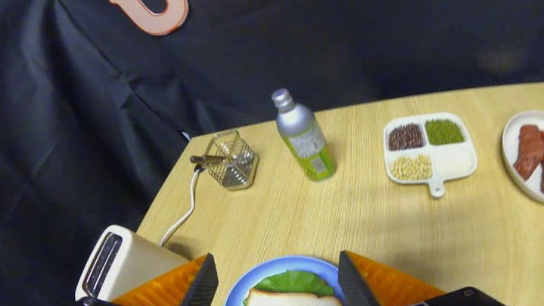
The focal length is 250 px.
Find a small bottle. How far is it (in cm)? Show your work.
Location: (299, 129)
Opposite edges: (285, 142), (319, 126)
Size in pixels = sqrt((319 - 285)**2 + (142 - 126)**2) = 38 px
Real size ~ 5.9 cm
Depth = focal length * real size / size in pixels = 250 * 5.9 / 38 = 38.8 cm
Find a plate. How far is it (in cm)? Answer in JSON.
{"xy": [316, 266], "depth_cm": 30.7}
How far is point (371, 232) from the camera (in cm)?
32.9
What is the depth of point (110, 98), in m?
0.828
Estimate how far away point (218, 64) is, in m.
0.661
